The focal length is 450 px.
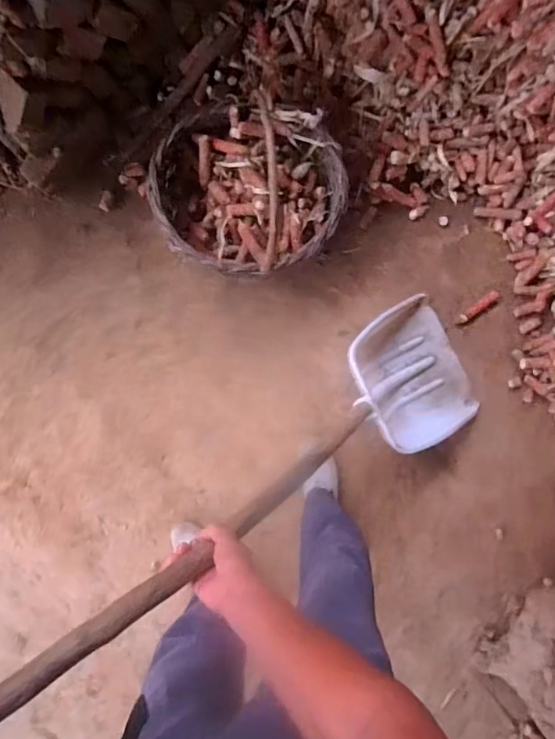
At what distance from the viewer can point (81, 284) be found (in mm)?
1270

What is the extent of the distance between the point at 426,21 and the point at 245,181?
0.575m

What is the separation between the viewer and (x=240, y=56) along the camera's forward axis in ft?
4.204

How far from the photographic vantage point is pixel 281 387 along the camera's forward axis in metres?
1.208

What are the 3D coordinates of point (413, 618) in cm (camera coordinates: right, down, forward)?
(38.8, 71.3, 129.9)

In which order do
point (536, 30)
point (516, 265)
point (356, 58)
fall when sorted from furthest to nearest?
1. point (516, 265)
2. point (356, 58)
3. point (536, 30)

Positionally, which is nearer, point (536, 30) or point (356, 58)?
point (536, 30)

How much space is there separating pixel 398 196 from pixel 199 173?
574 mm

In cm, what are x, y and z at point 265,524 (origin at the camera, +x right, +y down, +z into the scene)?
(-3.4, 43.5, 127.0)

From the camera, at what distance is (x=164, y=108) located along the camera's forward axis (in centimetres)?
129.4

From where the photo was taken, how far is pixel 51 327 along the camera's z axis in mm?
1252

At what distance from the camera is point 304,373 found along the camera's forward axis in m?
1.228

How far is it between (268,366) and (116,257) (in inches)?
21.54

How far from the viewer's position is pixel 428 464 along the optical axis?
1.328 meters

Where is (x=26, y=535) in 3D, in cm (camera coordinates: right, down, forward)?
(-68.0, 45.0, 122.8)

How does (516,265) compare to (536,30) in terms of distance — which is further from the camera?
(516,265)

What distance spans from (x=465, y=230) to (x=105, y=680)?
163.0 cm

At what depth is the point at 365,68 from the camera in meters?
1.178

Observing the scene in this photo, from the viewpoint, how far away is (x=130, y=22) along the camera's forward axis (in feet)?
3.398

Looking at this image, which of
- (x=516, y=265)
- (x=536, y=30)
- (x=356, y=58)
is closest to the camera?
(x=536, y=30)

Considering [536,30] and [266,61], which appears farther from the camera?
[266,61]

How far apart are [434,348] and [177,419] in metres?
0.751

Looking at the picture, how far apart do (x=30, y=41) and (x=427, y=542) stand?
5.055ft
